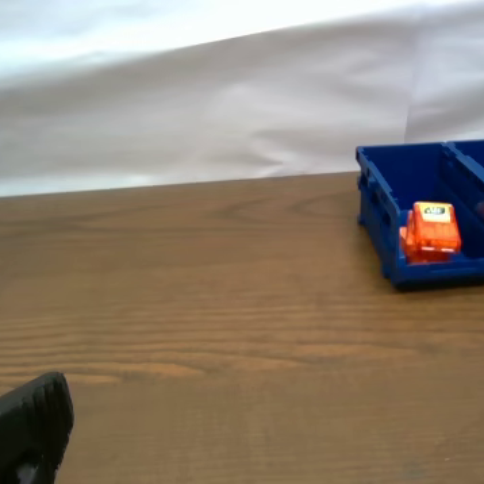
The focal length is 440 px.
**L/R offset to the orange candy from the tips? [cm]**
right by 12.2 centimeters

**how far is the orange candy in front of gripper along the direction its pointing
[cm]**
around 28.6 centimeters

